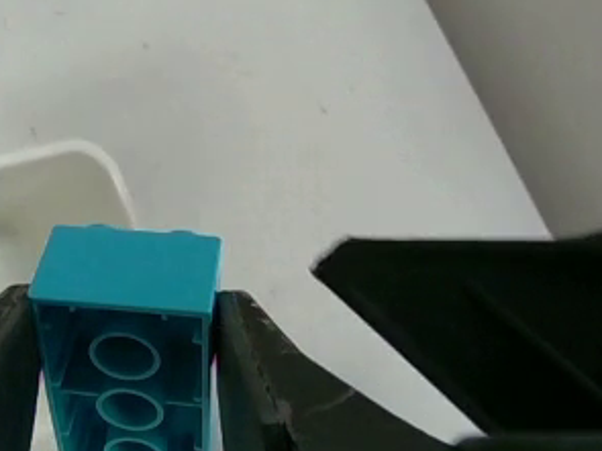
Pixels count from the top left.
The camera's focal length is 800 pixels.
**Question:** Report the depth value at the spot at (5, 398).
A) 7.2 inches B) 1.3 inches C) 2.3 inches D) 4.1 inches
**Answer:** D) 4.1 inches

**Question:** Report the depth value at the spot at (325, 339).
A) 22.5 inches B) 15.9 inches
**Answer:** B) 15.9 inches

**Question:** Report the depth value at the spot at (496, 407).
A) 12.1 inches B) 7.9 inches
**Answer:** B) 7.9 inches

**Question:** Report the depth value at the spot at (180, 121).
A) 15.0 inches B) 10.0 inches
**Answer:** A) 15.0 inches

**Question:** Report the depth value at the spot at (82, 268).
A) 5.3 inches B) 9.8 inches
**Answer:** A) 5.3 inches

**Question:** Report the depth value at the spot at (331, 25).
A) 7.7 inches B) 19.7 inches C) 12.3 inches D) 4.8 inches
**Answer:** B) 19.7 inches

